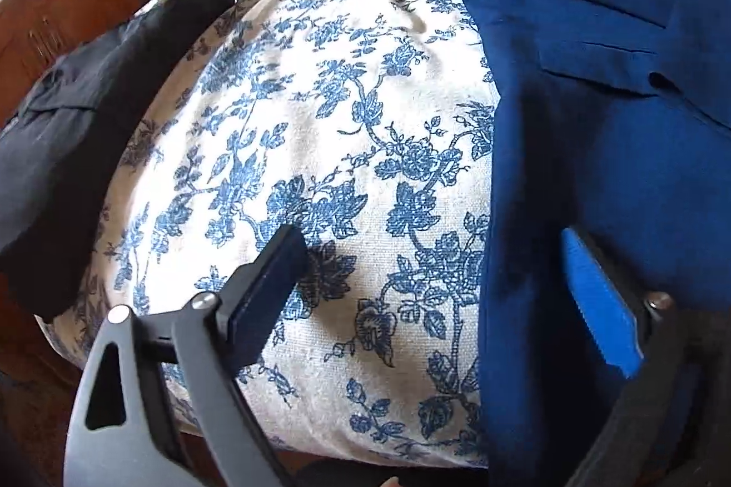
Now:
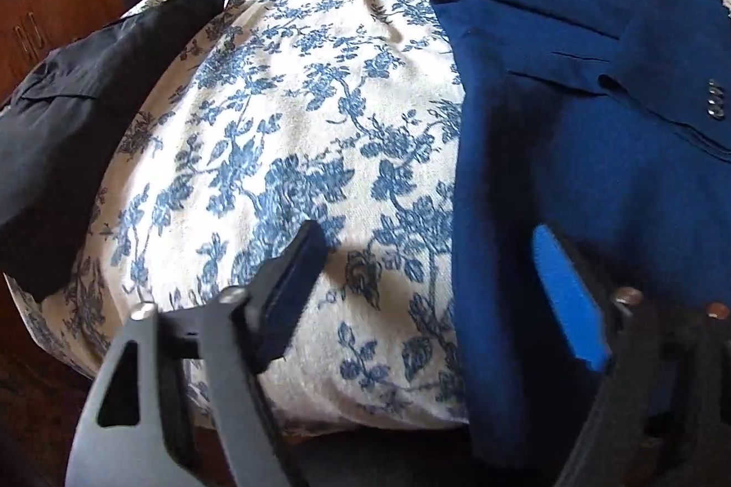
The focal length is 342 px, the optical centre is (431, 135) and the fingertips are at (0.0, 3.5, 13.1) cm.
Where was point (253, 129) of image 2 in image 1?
[256, 141]
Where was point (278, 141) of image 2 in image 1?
[283, 158]
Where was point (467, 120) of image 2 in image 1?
[500, 126]
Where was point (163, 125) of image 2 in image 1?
[166, 134]
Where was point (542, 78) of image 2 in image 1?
[583, 77]
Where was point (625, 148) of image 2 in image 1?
[677, 163]
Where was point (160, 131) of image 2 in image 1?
[162, 141]
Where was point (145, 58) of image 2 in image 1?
[149, 61]
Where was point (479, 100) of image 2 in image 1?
[512, 99]
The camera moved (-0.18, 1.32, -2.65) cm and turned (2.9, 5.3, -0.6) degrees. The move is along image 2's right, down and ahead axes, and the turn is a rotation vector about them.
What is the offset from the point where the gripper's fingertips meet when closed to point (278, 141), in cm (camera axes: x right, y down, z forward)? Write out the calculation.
In image 1: (283, 158)
Lens distortion: small
With the camera's turn undone = (283, 158) rotated by (-2.9, -5.3, 0.6) degrees = (243, 175)
Shift in x = 243 - 278 = -35 px
Pixels from centre = 243 - 431 = -188 px
Depth = (focal length × move right - pixels from centre × move ahead) / shift = (342 × (-0.18) - (-188) × (-2.65)) / (-35) = (-61.56 - 498.2) / (-35) = -559.76 / (-35) = 16.0 cm
Right of the camera ≈ -7.7 cm
Down from the camera ≈ 0.3 cm
Offset = (right, down, depth) - fingertips = (-7.7, 0.3, 16.0) - (0.0, 3.5, 13.1) = (-7.7, -3.2, 2.9) cm
Between the fingers? no
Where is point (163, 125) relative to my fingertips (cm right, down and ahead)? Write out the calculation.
In image 1: (166, 134)
Lens distortion: large, but it has little effect on this depth
With the camera's turn undone = (166, 134) rotated by (-2.9, -5.3, 0.6) degrees = (111, 149)
Shift in x = 111 - 163 = -52 px
Pixels from centre = 111 - 431 = -320 px
Depth = (focal length × move right - pixels from centre × move ahead) / shift = (342 × (-0.18) - (-320) × (-2.65)) / (-52) = (-61.56 - 848) / (-52) = -909.56 / (-52) = 17.5 cm
Right of the camera ≈ -17.7 cm
Down from the camera ≈ -0.7 cm
Offset = (right, down, depth) - fingertips = (-17.7, -0.7, 17.5) - (0.0, 3.5, 13.1) = (-17.7, -4.2, 4.4) cm
Between the fingers? no
